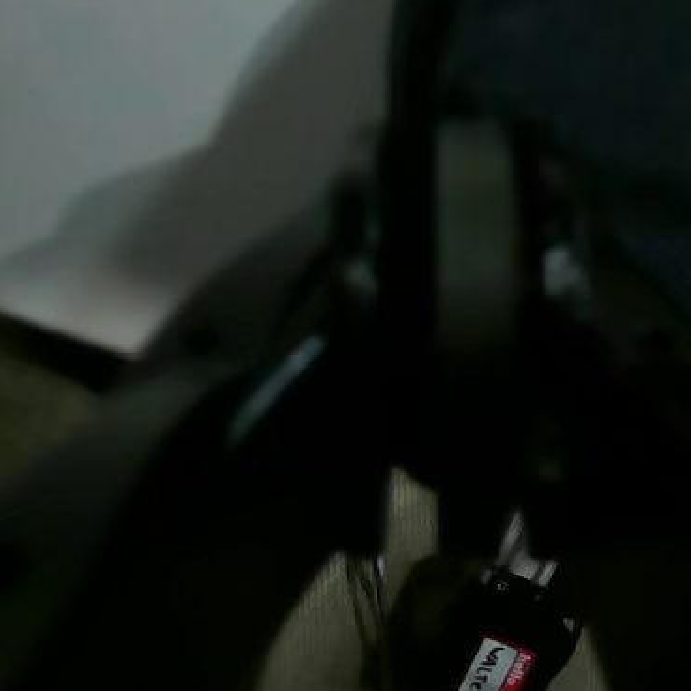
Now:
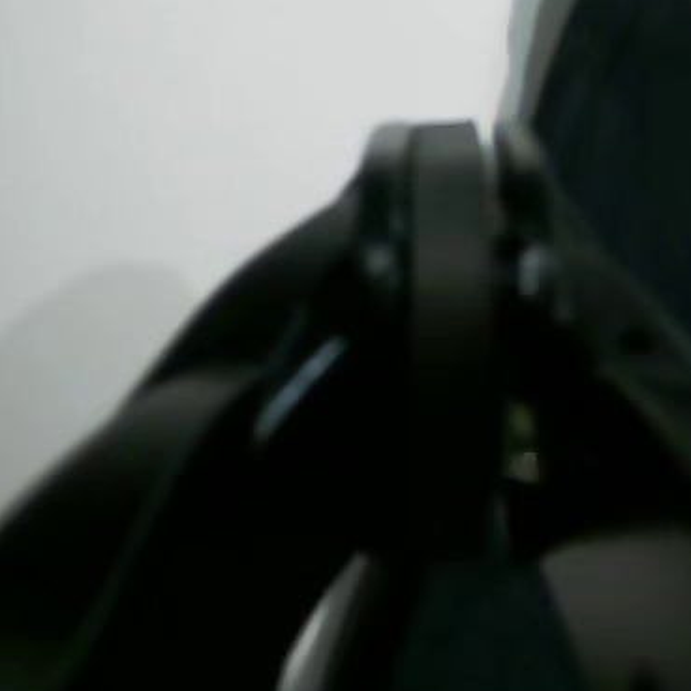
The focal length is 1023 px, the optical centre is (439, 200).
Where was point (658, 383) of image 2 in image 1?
on the gripper
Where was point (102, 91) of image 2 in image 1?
out of view
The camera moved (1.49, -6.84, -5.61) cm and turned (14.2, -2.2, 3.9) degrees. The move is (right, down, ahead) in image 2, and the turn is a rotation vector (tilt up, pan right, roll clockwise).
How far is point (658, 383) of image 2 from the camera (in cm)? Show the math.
In image 1: it moves with the camera, so can't triangulate
Estimated depth: about 7.9 cm
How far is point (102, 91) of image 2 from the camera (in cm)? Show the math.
In image 1: out of view, so can't triangulate
Estimated depth: about 20.5 cm
